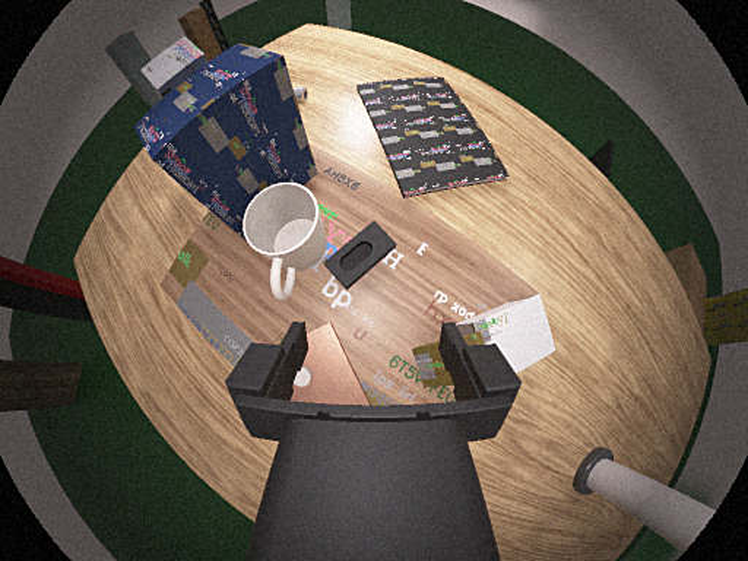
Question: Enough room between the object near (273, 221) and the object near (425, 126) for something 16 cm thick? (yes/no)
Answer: no

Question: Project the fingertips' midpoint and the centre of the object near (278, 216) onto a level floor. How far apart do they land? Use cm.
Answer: 14

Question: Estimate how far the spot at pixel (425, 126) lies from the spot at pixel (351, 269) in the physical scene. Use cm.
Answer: 25

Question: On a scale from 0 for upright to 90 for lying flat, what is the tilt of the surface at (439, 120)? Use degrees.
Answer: 90

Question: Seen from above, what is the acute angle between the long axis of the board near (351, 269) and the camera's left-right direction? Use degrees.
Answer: 42

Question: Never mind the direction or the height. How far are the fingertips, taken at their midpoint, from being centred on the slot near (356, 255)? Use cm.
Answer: 9

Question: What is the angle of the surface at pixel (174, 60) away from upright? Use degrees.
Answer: 63

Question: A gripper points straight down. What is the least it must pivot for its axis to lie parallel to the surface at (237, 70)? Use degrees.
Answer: 90

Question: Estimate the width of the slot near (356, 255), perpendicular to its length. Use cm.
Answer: 2

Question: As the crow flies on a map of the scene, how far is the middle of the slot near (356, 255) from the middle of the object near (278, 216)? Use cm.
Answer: 7

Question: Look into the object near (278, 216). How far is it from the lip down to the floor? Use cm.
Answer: 8

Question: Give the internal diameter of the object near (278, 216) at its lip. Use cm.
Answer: 7

